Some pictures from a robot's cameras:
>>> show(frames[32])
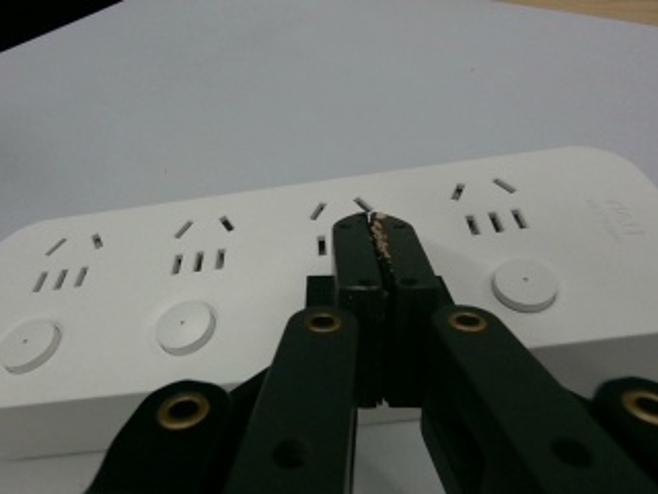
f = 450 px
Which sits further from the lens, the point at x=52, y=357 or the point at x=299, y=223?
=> The point at x=299, y=223.
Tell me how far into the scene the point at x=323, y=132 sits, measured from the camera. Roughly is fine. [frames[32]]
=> Around 9in.
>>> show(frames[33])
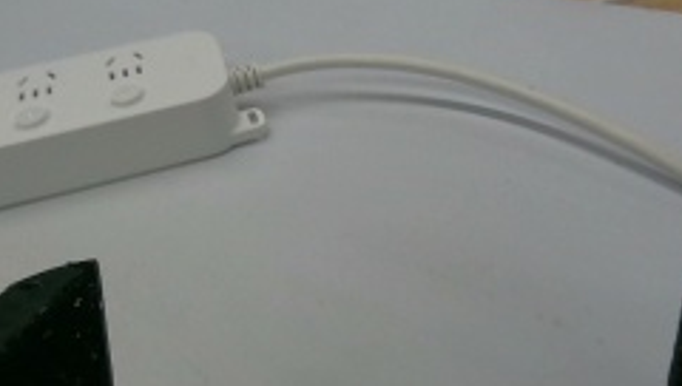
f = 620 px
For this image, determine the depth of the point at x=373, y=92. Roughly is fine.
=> Around 13in.
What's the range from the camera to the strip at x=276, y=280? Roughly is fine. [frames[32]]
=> Around 5in.
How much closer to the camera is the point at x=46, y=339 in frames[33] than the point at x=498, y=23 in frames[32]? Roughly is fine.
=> 8in.
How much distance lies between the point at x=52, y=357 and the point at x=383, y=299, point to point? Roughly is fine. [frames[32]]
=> Around 3in.
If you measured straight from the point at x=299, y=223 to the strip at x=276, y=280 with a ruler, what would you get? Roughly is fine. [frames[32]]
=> Around 1in.
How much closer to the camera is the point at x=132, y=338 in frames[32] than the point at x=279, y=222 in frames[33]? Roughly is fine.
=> 6in.
